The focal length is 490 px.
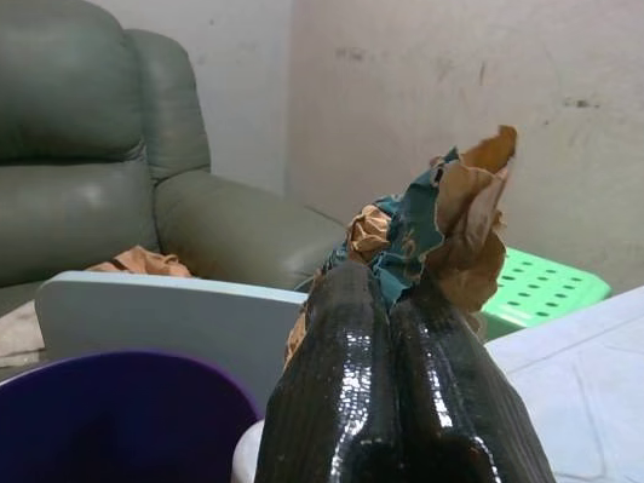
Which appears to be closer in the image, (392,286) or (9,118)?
(392,286)

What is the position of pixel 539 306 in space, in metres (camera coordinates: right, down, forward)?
(0.297, 0.090, 0.661)

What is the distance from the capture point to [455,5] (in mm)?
973

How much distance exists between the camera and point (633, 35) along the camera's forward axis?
2.513ft

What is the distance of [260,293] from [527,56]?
667 mm

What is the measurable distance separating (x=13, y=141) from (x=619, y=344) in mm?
1055

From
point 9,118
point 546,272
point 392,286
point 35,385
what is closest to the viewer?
point 392,286

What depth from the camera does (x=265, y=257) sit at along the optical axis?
84.6 centimetres

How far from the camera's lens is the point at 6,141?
0.957 m

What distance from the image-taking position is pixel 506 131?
3.27 inches

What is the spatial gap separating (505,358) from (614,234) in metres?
0.664

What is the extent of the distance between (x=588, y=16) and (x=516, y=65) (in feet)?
0.434

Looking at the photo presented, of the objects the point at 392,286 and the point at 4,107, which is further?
the point at 4,107

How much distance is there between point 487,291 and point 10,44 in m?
1.108

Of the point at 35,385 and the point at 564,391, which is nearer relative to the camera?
the point at 564,391

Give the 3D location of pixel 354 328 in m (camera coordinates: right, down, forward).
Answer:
(0.004, 0.012, 0.068)

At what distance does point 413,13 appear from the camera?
1065 mm

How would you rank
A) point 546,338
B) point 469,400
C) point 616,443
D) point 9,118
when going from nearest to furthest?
point 469,400 → point 616,443 → point 546,338 → point 9,118

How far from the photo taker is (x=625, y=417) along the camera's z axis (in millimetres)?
233

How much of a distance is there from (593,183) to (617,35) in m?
0.233

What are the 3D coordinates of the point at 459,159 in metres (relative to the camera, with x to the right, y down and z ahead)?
(0.025, -0.015, 0.088)

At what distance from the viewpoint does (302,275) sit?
817 millimetres

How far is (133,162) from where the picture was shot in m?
1.102
